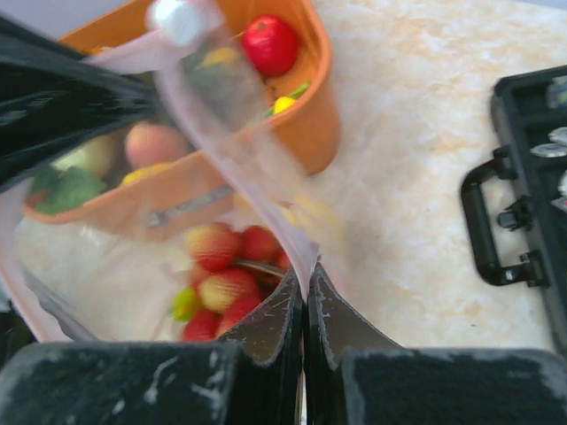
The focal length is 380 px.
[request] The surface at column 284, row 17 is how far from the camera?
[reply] The surface at column 284, row 17 sits about 536 millimetres away.
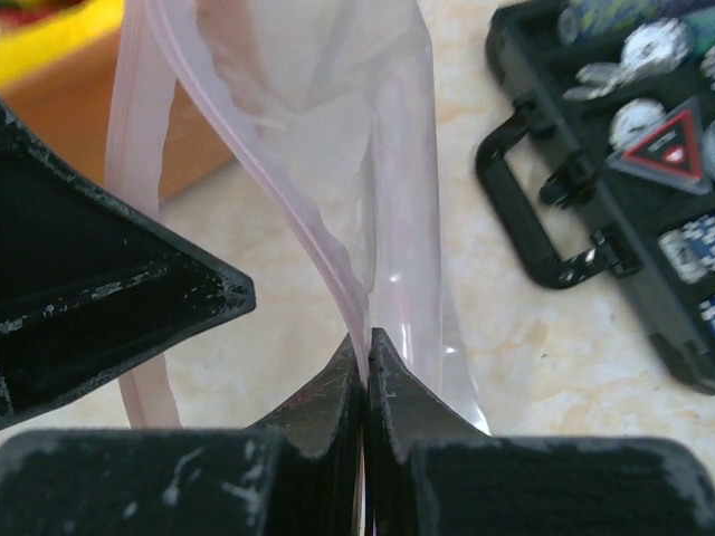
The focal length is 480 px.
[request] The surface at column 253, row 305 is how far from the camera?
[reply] The surface at column 253, row 305 sits about 170 millimetres away.
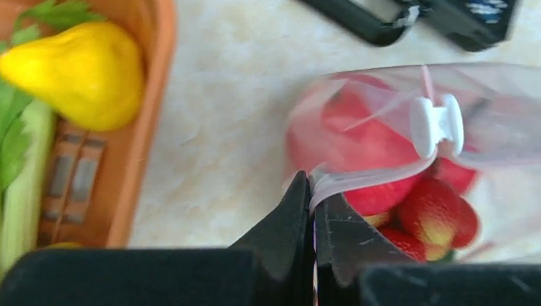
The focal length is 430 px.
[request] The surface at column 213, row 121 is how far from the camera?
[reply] The surface at column 213, row 121 sits about 392 millimetres away.
